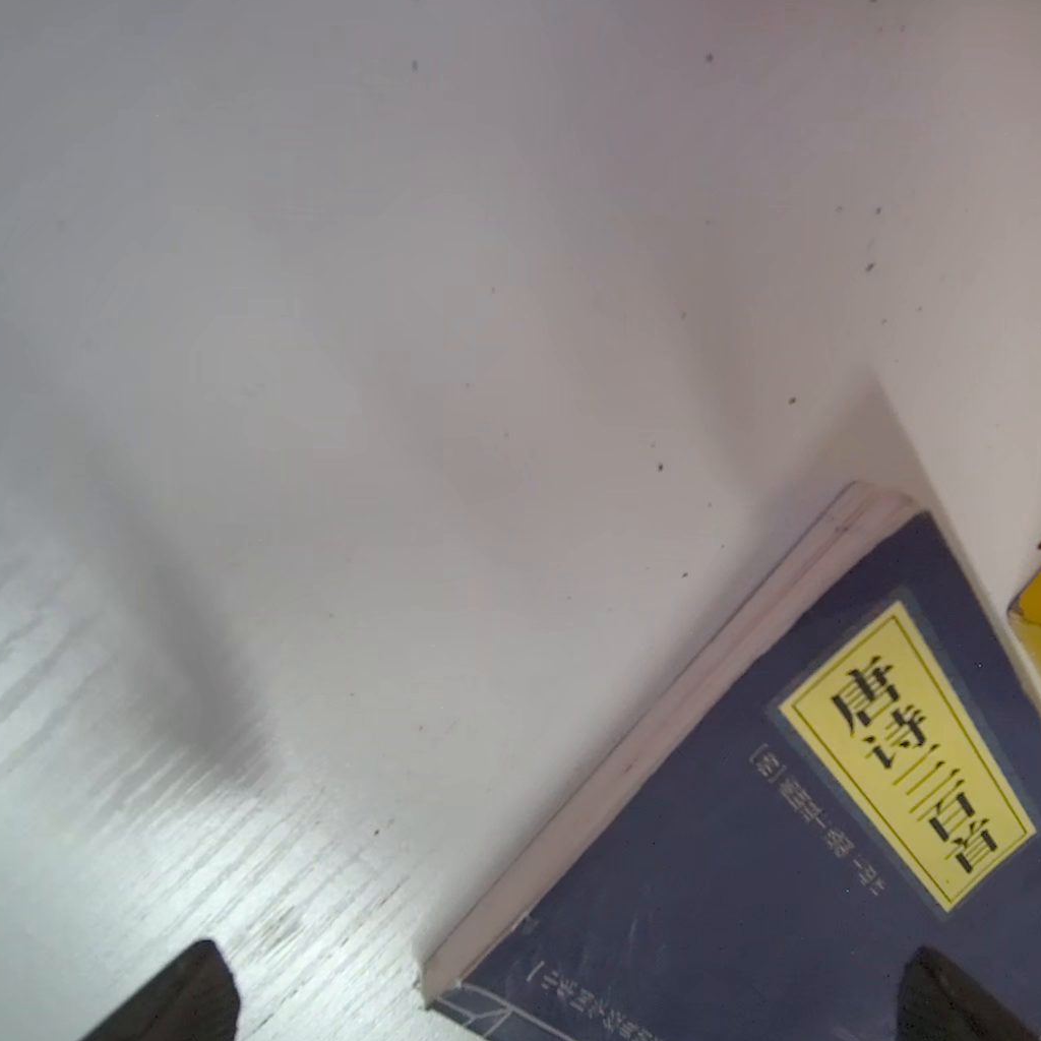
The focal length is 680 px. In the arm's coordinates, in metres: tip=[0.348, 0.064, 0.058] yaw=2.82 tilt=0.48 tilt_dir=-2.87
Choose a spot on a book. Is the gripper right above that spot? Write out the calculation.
Book: at (834, 809)
Going straight down, the gripper lands at: (472, 810)
Offset right in the picture ≈ 0.081 m
Offset up in the picture ≈ -0.010 m
Picture right, in the arm's axes = (cos(yaw), sin(yaw)) = (cos(2.82), sin(2.82)) = (-0.949, 0.316)
Picture up, in the arm's axes = (-sin(yaw), cos(yaw)) = (-0.316, -0.949)
Move = offset right × picture right + offset up × picture up = 0.081 × (-0.949, 0.316) + (-0.010) × (-0.316, -0.949) = (-0.074, 0.035) m
New position = tip + move = (0.348, 0.064) + (-0.074, 0.035) = (0.274, 0.099) m
Distance to move = √((-0.074)² + 0.035²) = 0.082 m
Lined up (within 0.02 m)? 0.082 ≥ 0.02, so no
